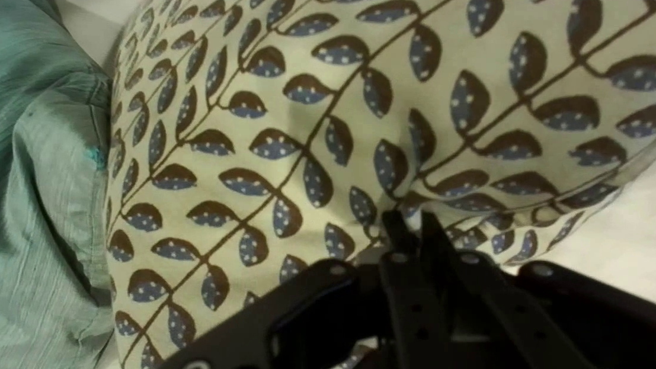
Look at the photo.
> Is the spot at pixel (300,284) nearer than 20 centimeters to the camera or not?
Yes
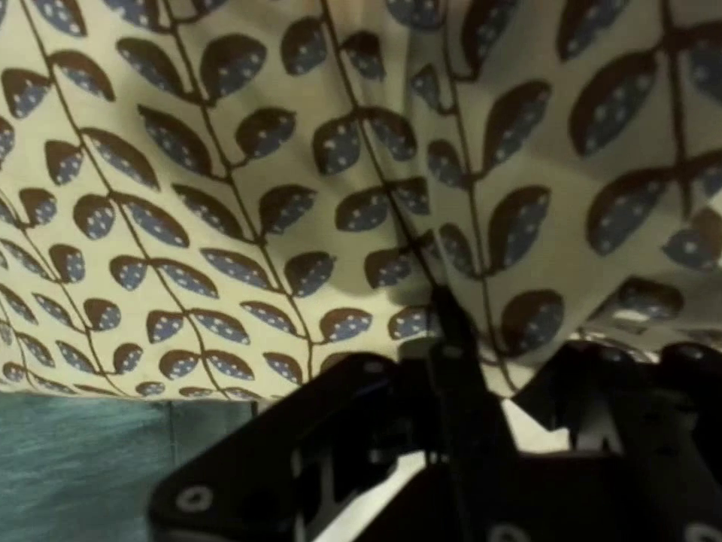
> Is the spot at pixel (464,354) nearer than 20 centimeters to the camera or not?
Yes
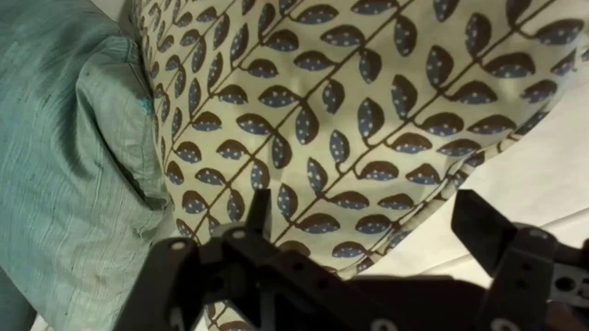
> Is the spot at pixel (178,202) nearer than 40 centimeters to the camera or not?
Yes
